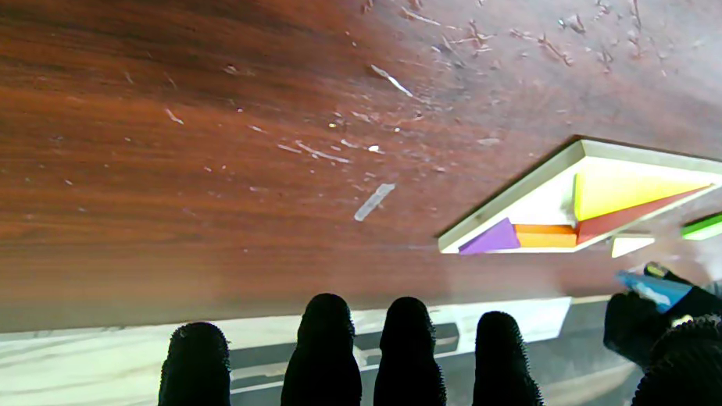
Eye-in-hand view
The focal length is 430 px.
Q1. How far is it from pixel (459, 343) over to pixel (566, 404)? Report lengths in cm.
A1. 26.0

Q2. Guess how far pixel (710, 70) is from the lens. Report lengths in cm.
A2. 18.2

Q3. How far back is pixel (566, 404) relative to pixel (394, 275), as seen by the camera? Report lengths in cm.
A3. 28.4

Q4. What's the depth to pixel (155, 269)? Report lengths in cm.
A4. 35.0

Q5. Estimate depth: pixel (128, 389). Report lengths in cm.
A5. 50.2

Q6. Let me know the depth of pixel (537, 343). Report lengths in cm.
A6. 77.5

